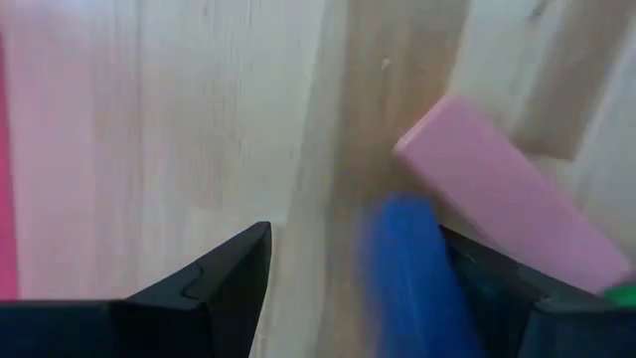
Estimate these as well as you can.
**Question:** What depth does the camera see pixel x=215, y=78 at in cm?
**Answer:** approx. 12 cm

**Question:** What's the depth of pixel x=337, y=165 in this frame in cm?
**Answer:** approx. 12 cm

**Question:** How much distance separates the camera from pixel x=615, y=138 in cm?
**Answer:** approx. 10 cm

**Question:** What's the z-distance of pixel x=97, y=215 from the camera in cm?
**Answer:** approx. 14 cm

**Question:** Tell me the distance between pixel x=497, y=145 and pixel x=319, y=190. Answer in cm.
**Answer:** approx. 6 cm

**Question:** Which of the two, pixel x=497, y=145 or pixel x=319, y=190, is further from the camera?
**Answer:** pixel x=319, y=190

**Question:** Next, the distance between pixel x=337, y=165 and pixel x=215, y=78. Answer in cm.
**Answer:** approx. 5 cm

